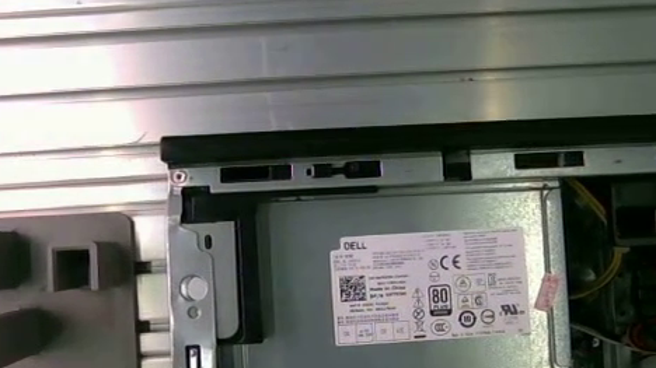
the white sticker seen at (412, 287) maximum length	77 mm.
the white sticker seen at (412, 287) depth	218 mm.
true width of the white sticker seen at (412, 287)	42 mm.
